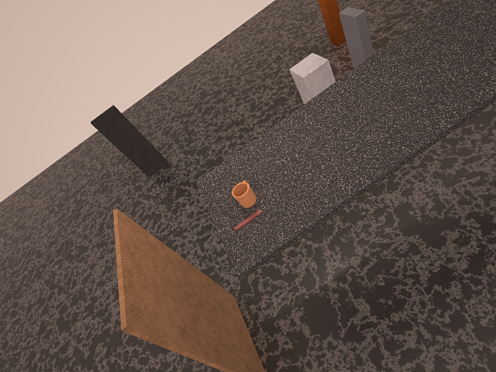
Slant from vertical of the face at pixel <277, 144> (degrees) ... 90
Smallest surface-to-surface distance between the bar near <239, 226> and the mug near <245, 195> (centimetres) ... 4.3
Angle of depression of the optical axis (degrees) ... 42
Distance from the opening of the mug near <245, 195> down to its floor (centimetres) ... 6.5
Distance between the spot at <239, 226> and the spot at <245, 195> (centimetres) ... 11.5
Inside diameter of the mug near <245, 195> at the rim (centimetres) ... 6.2
